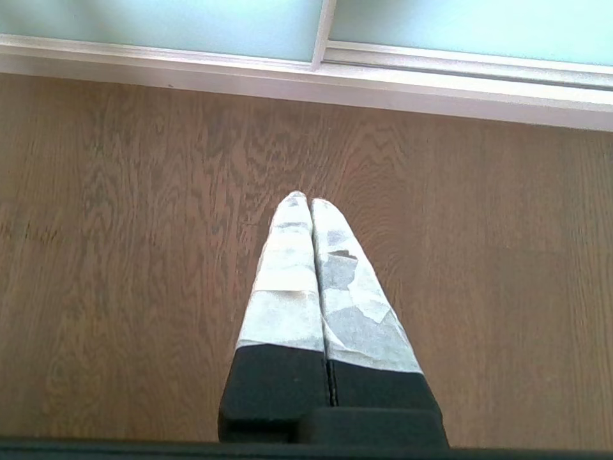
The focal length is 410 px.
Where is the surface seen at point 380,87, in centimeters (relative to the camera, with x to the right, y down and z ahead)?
(11.2, -21.9, 64.5)

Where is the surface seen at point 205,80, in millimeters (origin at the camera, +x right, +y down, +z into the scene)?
(-161, -238, 640)

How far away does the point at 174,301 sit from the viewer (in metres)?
0.605

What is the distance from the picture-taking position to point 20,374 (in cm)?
55.9

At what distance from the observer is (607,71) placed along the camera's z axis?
64.0cm

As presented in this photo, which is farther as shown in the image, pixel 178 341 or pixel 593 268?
pixel 593 268

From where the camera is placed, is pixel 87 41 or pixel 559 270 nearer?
pixel 87 41

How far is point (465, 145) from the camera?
27.59 inches

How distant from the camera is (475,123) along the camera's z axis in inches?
27.88

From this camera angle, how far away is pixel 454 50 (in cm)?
60.8

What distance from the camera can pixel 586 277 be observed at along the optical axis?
27.28 inches

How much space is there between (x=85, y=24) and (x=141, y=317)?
42.3 centimetres

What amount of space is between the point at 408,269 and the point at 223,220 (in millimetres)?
300

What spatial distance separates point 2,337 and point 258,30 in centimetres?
57.5

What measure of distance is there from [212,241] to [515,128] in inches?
21.07

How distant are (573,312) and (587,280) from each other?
0.057 meters

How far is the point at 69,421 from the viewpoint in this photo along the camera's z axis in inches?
21.88

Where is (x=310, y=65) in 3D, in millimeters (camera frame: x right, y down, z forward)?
(5, -242, 607)

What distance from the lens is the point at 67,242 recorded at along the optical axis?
1.976 feet

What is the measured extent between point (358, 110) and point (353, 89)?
0.154 feet
